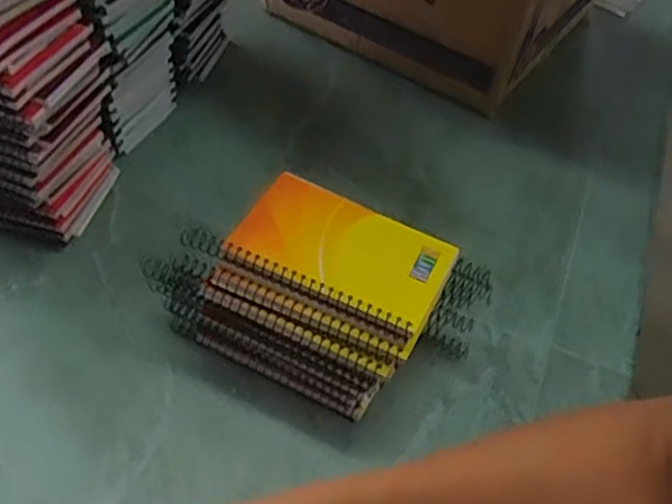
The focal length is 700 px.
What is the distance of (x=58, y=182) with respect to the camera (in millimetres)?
534

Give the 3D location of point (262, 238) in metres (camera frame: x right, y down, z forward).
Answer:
(-0.045, -0.009, 0.433)

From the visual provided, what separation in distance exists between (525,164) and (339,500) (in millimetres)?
422

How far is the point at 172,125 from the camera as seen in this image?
26.31 inches

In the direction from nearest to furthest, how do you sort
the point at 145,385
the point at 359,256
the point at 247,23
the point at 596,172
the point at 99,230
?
1. the point at 359,256
2. the point at 145,385
3. the point at 99,230
4. the point at 596,172
5. the point at 247,23

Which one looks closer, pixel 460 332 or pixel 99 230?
pixel 460 332

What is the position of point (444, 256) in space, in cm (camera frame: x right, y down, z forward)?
(7.0, 0.3, 44.7)

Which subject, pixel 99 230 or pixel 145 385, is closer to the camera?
pixel 145 385

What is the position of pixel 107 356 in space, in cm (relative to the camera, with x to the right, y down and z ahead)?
(-15.8, 7.2, 49.1)

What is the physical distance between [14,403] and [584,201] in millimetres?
477

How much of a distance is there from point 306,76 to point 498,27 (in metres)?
0.201

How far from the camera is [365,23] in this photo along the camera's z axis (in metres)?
0.720

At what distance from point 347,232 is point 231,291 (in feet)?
0.264

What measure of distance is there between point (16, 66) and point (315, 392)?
11.41 inches

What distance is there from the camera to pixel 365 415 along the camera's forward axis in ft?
1.547

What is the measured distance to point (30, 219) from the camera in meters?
0.543

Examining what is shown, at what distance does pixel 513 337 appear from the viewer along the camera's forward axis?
0.523m

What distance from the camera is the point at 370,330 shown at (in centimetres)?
41.1

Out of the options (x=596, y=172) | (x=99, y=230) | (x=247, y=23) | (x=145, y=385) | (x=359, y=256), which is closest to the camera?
(x=359, y=256)

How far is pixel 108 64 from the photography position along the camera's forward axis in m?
0.544

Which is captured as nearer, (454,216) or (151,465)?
(151,465)

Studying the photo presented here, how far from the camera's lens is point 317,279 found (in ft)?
1.377

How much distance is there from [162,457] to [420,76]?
17.61 inches
